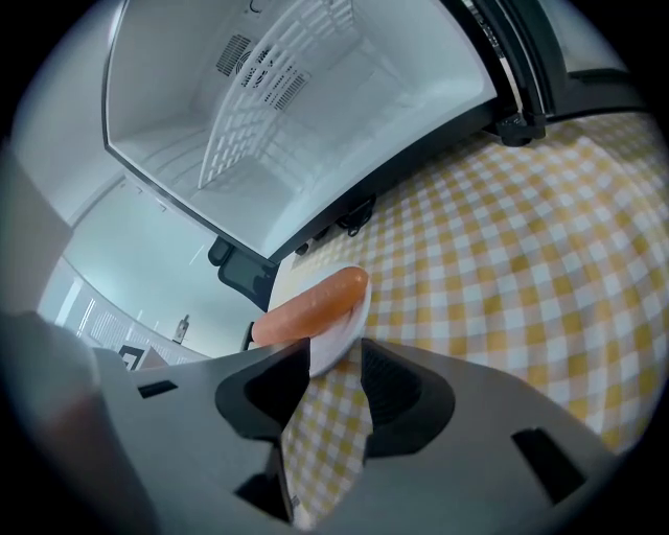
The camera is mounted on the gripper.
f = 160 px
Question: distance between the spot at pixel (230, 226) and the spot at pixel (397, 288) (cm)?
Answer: distance from the spot at pixel (230, 226) to the spot at pixel (397, 288) is roughly 27.3cm

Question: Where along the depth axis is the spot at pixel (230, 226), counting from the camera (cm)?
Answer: As far as I can tell, the spot at pixel (230, 226) is 24.1cm from the camera.

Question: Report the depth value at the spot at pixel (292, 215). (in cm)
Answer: The camera sees the spot at pixel (292, 215) at a depth of 26.9cm.

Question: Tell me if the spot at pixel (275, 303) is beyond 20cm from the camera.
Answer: yep

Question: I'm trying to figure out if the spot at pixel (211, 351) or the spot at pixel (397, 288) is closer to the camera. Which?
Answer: Checking the spot at pixel (211, 351) against the spot at pixel (397, 288), the one with less depth is the spot at pixel (397, 288).

